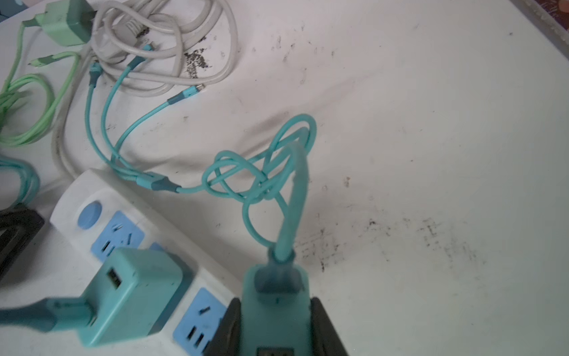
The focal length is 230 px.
Question: Depth of the teal plug seen at (277, 333) from the viewer (centimeters)?
Answer: ~6.9 centimeters

Question: Check: pixel (112, 149) nearer than 10 centimeters to camera? Write 1 for yes and 0 for no.
Answer: 0

Question: Which has more distance from the camera: the power strip seen at (69, 191) or pixel (521, 347)?
Answer: the power strip seen at (69, 191)

Question: Compute the depth difference, pixel (485, 22) minus pixel (119, 222). In centimeters, please.
Answer: ~3.6 centimeters

Question: What's the distance from my viewpoint to pixel (182, 78) (centimeters)?
Answer: ~22.2 centimeters

Question: i need the depth for pixel (147, 200)
In centimeters, please.
Answer: ~20.0 centimeters

Question: What's the distance from my viewpoint to pixel (46, 283) (centimeters)?
Answer: ~19.1 centimeters

